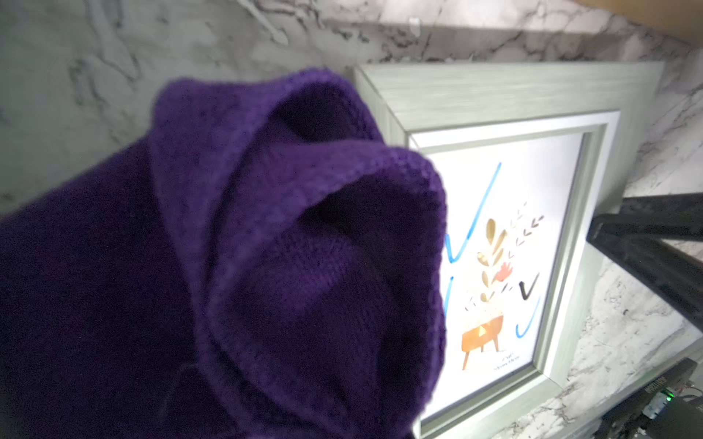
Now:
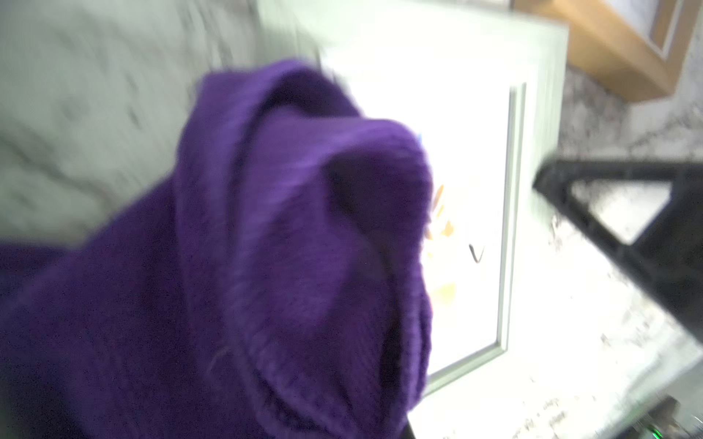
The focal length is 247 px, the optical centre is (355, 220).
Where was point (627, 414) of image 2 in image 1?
[639, 378]
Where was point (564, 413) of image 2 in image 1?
[576, 386]
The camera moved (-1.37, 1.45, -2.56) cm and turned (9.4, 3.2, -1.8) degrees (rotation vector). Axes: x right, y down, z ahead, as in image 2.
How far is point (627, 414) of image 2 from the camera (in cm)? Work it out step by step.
In image 1: (639, 378)
Lens distortion: small, but non-square pixels can throw off triangulation
Depth by eye: about 32.0 cm
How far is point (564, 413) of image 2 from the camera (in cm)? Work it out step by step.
In image 1: (576, 386)
Lens distortion: small, but non-square pixels can throw off triangulation
Depth by eye: about 24.9 cm
